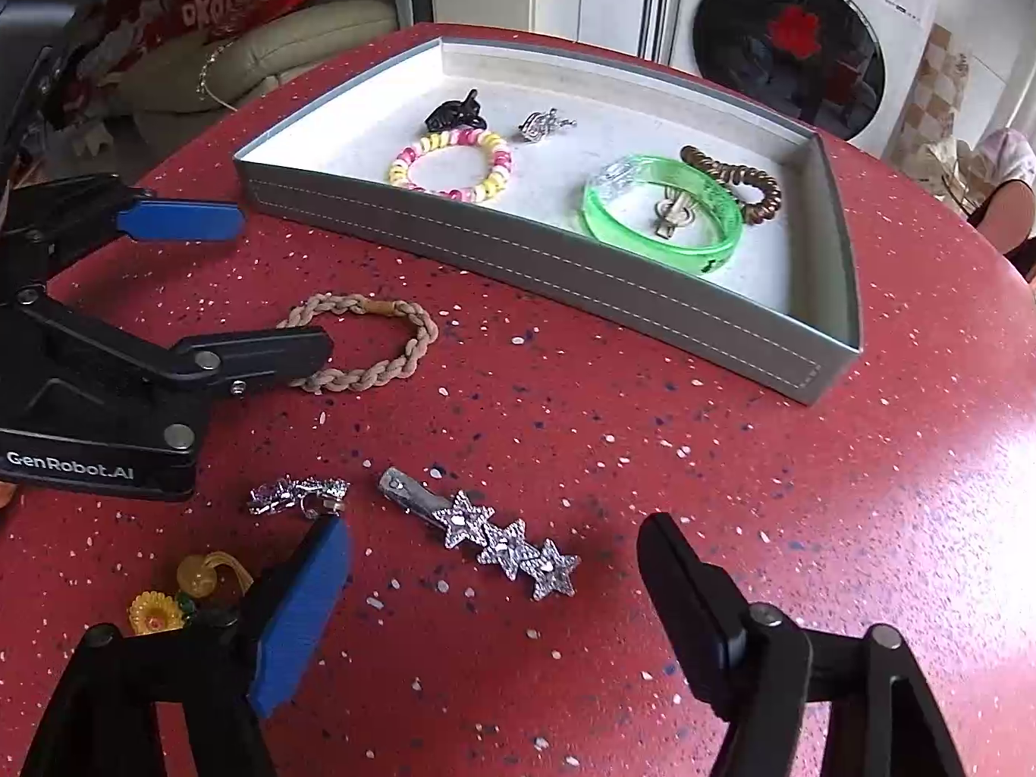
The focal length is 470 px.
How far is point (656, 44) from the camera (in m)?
0.75
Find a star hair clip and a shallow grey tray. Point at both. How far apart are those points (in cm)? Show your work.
Star hair clip: pixel (464, 520), depth: about 12.7 cm
Shallow grey tray: pixel (776, 315), depth: about 12.9 cm
Difference across the image: about 11.7 cm
Depth difference = 12.9 - 12.7 = 0.2 cm
Straight-line distance = sqrt(difference across the image^2 + depth difference^2) = sqrt(11.7^2 + 0.2^2) = 11.7 cm
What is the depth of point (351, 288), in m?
0.19
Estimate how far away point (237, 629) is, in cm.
6.7
